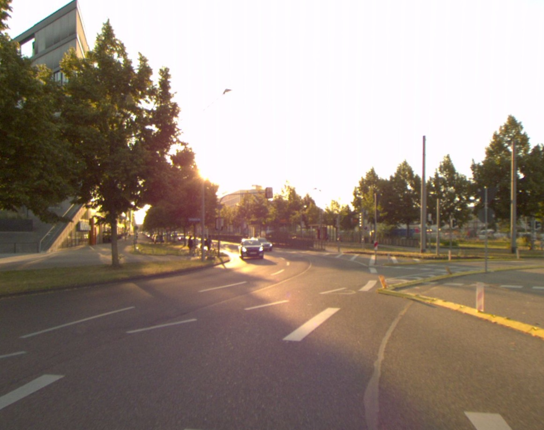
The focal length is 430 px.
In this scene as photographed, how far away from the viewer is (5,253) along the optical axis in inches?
1379

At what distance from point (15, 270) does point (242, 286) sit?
42.8 feet

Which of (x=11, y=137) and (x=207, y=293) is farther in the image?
(x=11, y=137)

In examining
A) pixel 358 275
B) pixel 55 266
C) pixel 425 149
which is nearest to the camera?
pixel 358 275

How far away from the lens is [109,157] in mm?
20389

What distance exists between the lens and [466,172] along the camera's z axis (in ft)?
193

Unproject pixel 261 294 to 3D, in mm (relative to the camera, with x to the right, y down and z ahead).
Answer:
(-341, 2309, 12223)

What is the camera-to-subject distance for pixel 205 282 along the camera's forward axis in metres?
15.8

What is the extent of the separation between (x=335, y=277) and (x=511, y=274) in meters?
6.60

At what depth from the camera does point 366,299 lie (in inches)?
412

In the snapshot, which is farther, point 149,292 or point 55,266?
point 55,266

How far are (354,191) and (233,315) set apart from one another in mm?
73390

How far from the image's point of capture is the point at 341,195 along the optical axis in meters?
66.1

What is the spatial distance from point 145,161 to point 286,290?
9.91m

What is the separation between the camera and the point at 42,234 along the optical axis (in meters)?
40.9

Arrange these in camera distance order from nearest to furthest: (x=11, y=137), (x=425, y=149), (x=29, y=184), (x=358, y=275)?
(x=11, y=137) → (x=29, y=184) → (x=358, y=275) → (x=425, y=149)

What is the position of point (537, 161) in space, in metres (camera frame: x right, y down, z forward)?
(28.14, -5.61, 47.48)

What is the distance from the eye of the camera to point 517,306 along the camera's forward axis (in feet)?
30.4

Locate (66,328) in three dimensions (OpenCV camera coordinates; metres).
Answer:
(-3.86, 2.11, 7.66)

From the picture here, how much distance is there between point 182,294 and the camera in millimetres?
12344

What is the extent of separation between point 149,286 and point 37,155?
5.80 metres

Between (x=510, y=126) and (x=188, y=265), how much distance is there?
43.7 meters

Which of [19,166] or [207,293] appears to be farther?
[19,166]
